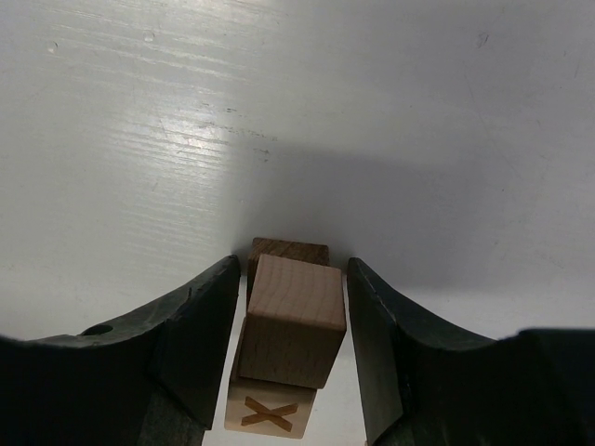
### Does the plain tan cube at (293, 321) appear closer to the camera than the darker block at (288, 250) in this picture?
Yes.

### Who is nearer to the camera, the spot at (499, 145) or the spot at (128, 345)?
spot at (128, 345)

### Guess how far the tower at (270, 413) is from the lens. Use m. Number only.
0.126

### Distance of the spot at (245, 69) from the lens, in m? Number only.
0.114

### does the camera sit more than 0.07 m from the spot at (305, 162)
Yes.

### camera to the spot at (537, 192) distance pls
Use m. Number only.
0.132

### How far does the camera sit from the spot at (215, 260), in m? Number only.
0.150

